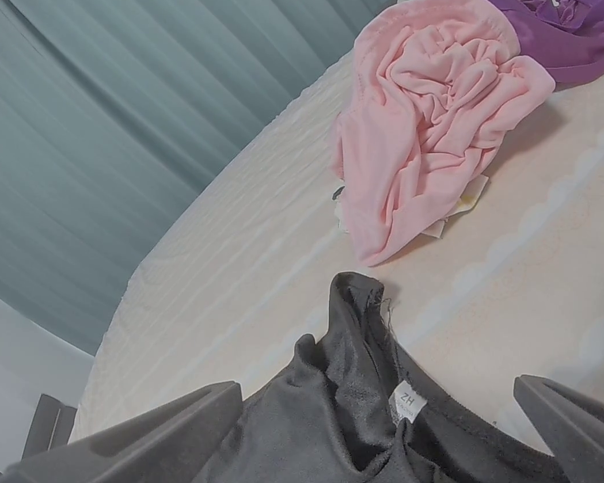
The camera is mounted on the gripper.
> Which is farther away in this picture, the spot at (537, 482) or the spot at (553, 328)?
1: the spot at (553, 328)
2: the spot at (537, 482)
1: the spot at (553, 328)
> Please report the distance between the lens and the spot at (511, 164).
1: 18 centimetres
2: 12 centimetres
1: 18 centimetres
> Which one's nearer, the spot at (327, 44) or the spot at (448, 166)?
1: the spot at (327, 44)
2: the spot at (448, 166)
2: the spot at (448, 166)
> The spot at (239, 449) is how far from the camera?
1: 43 centimetres
2: 197 centimetres
3: 92 centimetres
4: 20 centimetres
4: 20 centimetres
> What distance separates the spot at (538, 344) from the camera?
1: 11 centimetres
2: 20 centimetres
1: 11 centimetres
